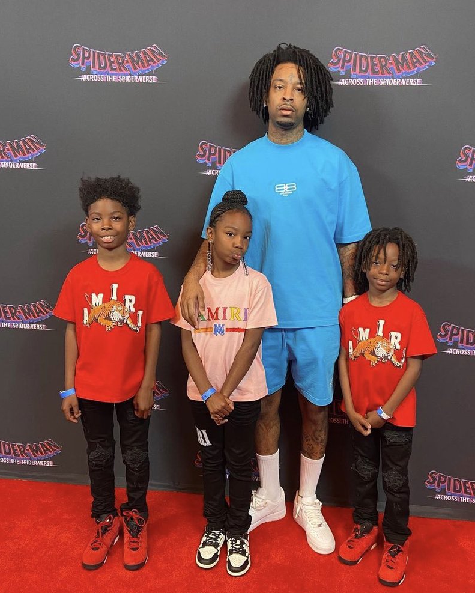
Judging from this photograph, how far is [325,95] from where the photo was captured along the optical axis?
2127 mm

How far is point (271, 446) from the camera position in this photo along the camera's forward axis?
90.4 inches

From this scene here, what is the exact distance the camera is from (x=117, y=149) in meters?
2.43

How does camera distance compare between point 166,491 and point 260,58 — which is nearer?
point 260,58

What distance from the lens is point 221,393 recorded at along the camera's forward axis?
6.34ft

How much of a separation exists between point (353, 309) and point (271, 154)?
0.70 meters

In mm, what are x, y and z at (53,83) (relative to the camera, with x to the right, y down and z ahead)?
(-835, -969, 2412)

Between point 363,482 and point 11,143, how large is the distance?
219cm

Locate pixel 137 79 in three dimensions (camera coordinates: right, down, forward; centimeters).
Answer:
(-44, -97, 236)

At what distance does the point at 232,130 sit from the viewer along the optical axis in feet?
7.69

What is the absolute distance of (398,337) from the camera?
1.94 metres

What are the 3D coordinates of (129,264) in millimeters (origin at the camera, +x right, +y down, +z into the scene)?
(-414, -122, 2018)

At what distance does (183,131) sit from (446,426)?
5.95 feet

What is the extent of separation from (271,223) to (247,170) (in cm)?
24

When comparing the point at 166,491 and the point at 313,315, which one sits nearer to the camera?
the point at 313,315

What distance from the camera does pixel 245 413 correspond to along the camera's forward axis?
200 cm

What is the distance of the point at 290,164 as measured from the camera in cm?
208

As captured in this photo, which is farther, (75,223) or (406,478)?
(75,223)

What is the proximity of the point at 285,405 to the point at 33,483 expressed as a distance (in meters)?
1.38

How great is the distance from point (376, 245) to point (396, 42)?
91 cm

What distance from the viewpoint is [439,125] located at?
220 centimetres
